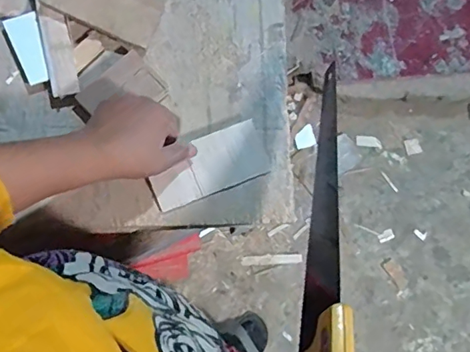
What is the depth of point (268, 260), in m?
1.254
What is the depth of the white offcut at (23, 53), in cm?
56.4
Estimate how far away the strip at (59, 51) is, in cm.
56.4
